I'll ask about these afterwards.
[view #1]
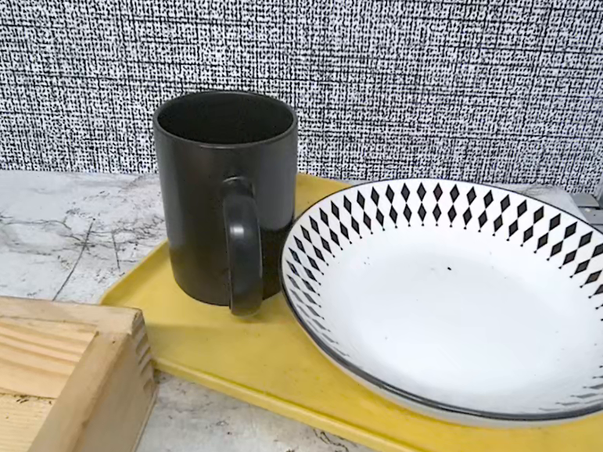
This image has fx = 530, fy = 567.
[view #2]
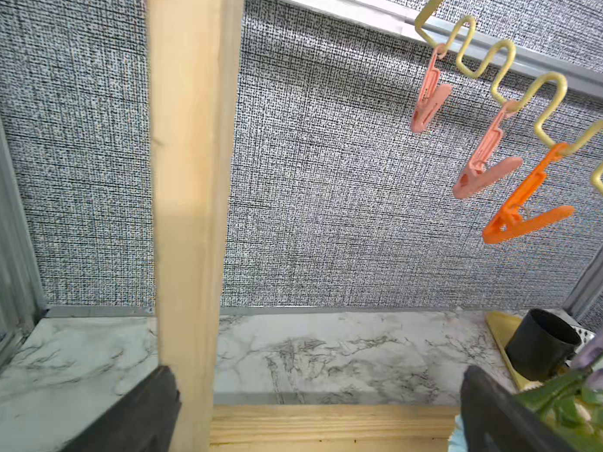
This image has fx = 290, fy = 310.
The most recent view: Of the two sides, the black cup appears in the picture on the right.
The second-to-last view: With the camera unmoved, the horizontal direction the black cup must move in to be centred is right.
